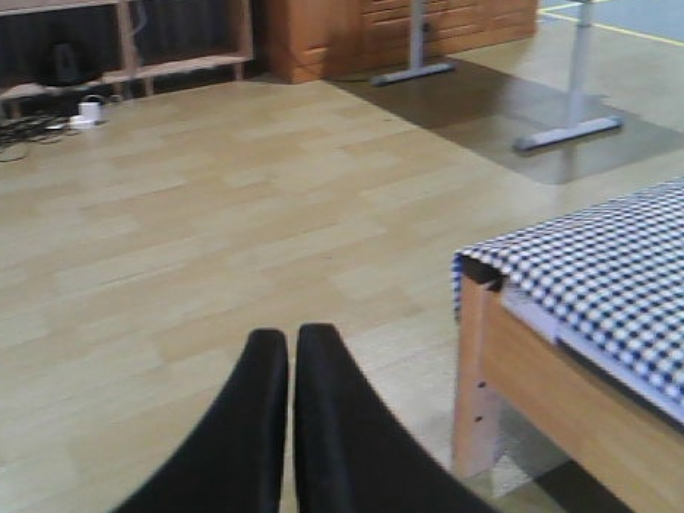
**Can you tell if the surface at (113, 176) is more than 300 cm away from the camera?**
no

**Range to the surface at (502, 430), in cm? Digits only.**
143.5

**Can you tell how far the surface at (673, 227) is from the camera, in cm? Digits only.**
111.0

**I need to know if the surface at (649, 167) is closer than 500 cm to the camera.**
yes

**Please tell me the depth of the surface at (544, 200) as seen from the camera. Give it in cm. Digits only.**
232.0

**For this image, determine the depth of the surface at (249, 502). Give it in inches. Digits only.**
2.8

